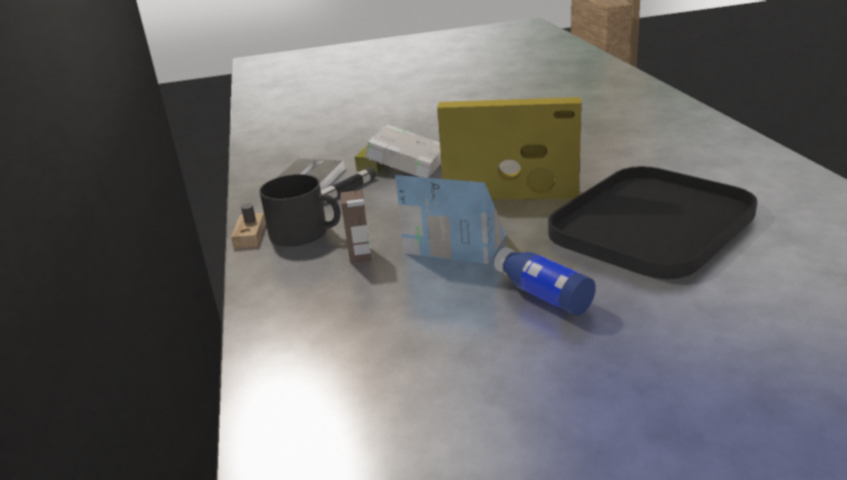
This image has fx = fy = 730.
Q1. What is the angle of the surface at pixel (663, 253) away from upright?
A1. ~90°

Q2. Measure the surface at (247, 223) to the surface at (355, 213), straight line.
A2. ~20.2 centimeters

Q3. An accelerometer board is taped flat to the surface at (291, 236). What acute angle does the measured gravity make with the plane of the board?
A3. ~0°

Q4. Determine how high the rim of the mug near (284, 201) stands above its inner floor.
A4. ~6.9 centimeters

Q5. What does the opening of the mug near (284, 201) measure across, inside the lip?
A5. ~7.9 centimeters

